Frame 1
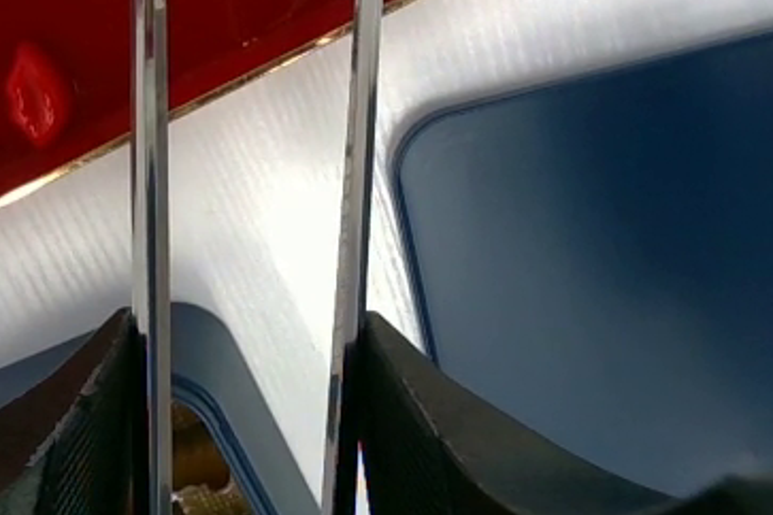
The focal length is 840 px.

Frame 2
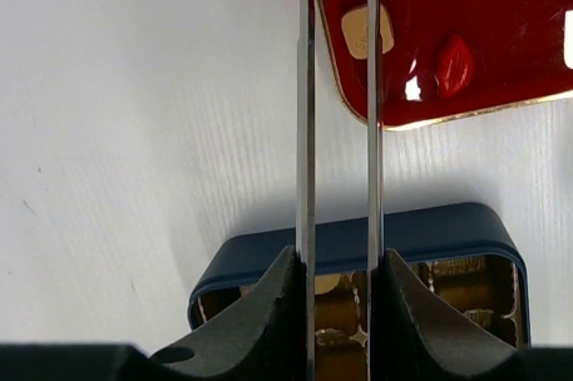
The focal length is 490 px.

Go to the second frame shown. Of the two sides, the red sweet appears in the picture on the right.
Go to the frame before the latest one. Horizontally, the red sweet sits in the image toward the left.
